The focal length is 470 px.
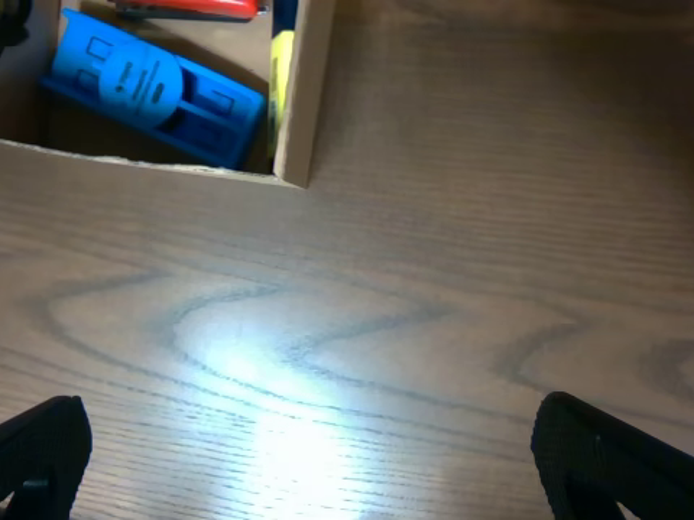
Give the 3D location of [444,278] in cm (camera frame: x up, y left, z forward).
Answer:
(-1.2, -6.3, 31.4)

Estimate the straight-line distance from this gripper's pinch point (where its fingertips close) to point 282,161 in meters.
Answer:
0.14

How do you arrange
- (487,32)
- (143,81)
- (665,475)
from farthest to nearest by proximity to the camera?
(487,32), (143,81), (665,475)

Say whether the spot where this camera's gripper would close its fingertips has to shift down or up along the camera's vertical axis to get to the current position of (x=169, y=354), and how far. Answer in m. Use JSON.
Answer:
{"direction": "down", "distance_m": 0.033}

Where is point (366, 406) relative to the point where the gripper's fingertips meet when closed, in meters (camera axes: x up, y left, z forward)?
(-0.066, -0.021, 0.230)

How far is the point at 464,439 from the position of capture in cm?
32.5

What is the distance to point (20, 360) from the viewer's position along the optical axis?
0.33 metres

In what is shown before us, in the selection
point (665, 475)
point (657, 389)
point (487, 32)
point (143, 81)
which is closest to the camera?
point (665, 475)

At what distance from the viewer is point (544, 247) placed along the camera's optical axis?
1.020 ft

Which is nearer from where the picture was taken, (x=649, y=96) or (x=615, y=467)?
(x=615, y=467)

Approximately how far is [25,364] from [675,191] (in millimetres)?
458

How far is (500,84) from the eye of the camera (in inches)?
11.85

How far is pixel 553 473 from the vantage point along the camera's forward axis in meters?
0.09

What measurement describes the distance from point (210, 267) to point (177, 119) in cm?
10.0

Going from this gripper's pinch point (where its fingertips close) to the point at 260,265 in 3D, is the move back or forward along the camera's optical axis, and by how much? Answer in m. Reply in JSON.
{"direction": "forward", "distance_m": 0.221}

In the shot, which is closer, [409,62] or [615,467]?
[615,467]

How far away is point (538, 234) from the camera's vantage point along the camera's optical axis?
31.0 cm

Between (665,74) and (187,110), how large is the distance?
0.29 meters

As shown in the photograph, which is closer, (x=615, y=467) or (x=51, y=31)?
(x=615, y=467)

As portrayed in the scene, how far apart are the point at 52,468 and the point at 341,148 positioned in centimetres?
25.8

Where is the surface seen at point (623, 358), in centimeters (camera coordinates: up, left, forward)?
(-6.4, -17.8, 31.7)

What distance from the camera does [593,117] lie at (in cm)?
30.2

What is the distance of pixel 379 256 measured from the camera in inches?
12.34

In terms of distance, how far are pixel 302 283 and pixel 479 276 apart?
0.12m

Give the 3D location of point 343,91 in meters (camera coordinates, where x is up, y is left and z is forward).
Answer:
(0.109, 0.003, 0.303)

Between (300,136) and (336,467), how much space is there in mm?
228

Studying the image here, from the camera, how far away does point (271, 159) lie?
296 millimetres
